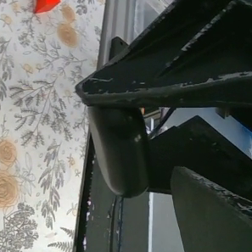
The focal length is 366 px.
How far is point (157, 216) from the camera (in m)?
0.55
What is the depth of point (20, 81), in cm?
44.9
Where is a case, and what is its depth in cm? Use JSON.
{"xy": [118, 147], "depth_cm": 17.2}
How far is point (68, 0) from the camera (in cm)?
56.2
